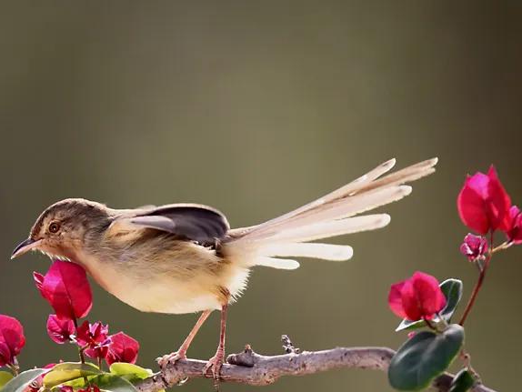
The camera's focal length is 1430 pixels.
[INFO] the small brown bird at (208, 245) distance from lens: 42.4 cm
